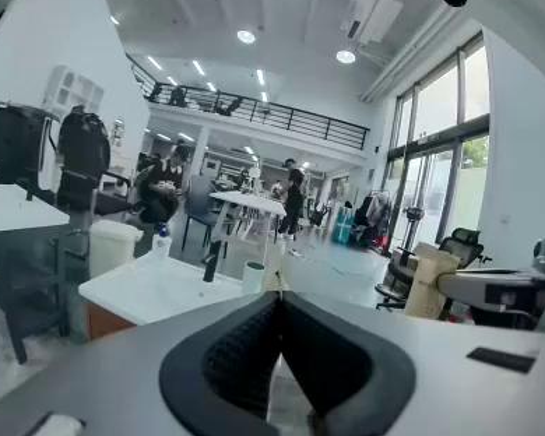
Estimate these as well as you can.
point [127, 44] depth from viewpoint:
4.9 m
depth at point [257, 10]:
4.2 m
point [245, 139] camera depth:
6.3 m
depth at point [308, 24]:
4.1 m
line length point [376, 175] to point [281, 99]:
3.7 m
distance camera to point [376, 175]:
5.1 m
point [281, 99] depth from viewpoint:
5.9 m
